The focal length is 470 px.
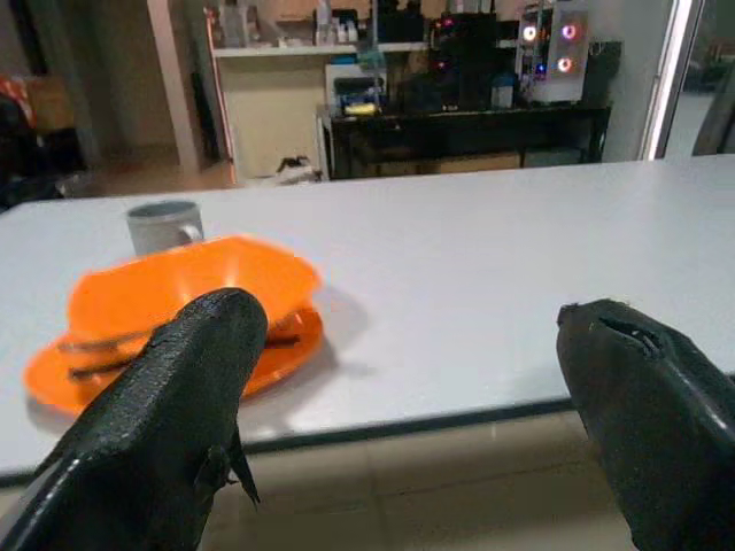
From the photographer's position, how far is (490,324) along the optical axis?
42.1 centimetres

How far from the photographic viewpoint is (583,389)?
0.09 metres

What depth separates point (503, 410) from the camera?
0.32 meters

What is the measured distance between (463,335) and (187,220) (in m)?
0.32

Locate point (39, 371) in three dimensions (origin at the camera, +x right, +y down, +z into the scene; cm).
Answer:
(-24.7, 7.1, 34.9)

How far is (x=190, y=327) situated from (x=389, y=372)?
298mm

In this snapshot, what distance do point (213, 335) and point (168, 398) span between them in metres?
0.02

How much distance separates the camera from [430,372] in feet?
1.19

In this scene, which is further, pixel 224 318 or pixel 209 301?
pixel 209 301

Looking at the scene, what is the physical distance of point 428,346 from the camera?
396 millimetres

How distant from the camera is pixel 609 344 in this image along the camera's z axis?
3.15 inches

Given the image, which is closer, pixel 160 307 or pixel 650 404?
pixel 650 404

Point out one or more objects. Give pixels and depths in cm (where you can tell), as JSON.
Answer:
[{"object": "orange plate", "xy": [279, 358], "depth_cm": 36.8}, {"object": "small grey cup", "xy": [161, 224], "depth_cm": 49.1}, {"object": "orange bowl", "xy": [190, 292]}]

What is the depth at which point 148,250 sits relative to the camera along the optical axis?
1.634ft

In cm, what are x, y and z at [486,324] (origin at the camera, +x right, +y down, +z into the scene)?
(10.2, 4.3, 42.1)

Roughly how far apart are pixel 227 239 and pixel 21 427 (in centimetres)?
21.5

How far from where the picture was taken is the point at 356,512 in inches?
38.72

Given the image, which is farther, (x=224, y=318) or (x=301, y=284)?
(x=301, y=284)
